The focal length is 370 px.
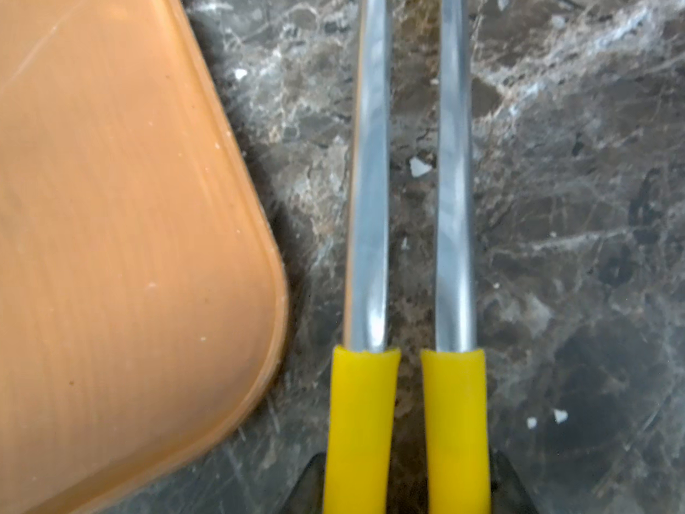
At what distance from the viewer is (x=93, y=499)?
4.11 inches

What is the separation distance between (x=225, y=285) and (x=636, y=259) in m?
0.12

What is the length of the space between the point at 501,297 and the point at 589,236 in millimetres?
32

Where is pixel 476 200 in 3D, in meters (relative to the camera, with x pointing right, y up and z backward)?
(0.042, 0.016, -0.109)

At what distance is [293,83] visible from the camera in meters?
0.13

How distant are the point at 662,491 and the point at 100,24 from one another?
215 millimetres

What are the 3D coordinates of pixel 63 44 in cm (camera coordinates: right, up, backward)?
(-9.0, 6.5, -13.9)

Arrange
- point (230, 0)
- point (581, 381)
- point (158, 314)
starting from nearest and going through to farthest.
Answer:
point (581, 381)
point (158, 314)
point (230, 0)

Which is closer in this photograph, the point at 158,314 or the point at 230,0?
the point at 158,314

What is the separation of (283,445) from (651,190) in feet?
0.42

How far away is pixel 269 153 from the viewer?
123mm

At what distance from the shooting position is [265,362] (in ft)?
0.34

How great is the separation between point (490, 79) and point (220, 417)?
0.12m

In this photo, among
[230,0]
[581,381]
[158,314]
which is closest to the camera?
[581,381]

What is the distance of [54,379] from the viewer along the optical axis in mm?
115

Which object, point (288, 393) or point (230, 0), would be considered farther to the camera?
point (230, 0)

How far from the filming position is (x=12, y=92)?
0.14 meters

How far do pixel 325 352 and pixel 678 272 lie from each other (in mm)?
105

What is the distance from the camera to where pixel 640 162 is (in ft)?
0.33

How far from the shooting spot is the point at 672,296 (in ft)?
0.30

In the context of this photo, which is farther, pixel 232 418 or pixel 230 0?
pixel 230 0

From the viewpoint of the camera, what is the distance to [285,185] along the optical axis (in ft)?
0.39

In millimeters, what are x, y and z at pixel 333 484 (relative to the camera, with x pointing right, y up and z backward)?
(-1, -41, -73)
